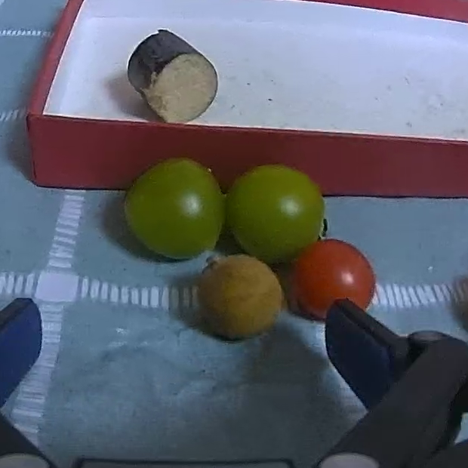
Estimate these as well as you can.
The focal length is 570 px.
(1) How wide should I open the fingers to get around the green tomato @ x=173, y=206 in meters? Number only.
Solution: 0.032
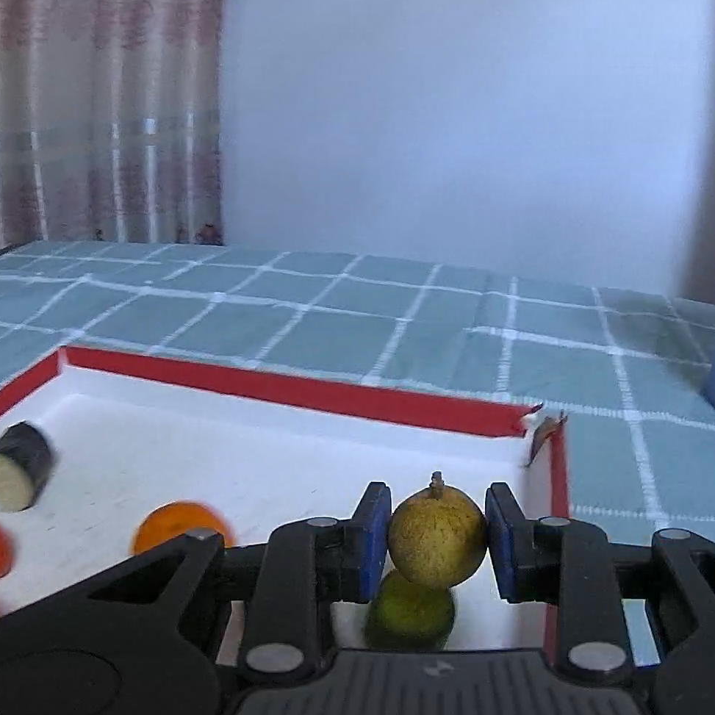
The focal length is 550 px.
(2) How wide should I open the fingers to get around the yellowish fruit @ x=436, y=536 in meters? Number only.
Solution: 0.024
